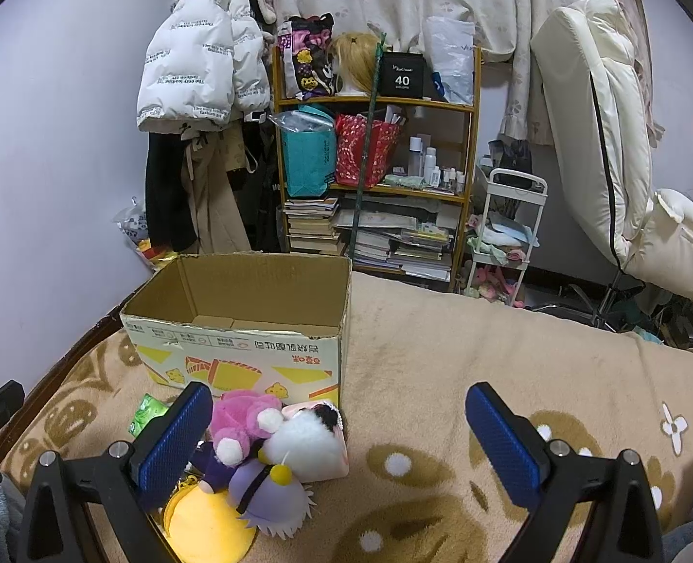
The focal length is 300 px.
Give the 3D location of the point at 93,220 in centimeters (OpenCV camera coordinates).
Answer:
(-95.8, -25.1, 82.4)

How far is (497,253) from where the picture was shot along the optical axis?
856 mm

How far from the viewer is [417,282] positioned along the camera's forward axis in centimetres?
119.7

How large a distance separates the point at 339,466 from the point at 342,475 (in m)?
0.023

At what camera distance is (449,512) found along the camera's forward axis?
20.5 centimetres

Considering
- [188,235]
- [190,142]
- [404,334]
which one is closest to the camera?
[404,334]

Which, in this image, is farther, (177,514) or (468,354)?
(468,354)

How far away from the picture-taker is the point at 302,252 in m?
1.199

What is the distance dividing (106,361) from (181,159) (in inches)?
30.98

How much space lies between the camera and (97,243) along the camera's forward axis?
0.862 m

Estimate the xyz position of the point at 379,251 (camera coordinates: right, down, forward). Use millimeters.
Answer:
(127, -117, 1148)

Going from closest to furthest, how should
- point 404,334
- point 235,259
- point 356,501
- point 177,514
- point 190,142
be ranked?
1. point 177,514
2. point 356,501
3. point 235,259
4. point 404,334
5. point 190,142

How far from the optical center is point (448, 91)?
79.8 cm

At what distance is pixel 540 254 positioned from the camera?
121.8 cm

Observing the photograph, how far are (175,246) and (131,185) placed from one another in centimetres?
35.0

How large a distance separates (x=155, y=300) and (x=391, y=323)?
327 millimetres

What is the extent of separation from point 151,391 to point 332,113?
0.984m

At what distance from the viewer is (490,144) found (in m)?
0.888

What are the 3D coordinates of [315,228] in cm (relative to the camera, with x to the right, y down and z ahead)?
(-11.6, -20.2, 113.1)

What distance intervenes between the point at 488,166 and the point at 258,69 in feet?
2.895

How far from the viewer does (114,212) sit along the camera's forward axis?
0.905m

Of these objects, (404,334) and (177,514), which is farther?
(404,334)

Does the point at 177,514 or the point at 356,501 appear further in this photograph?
the point at 356,501
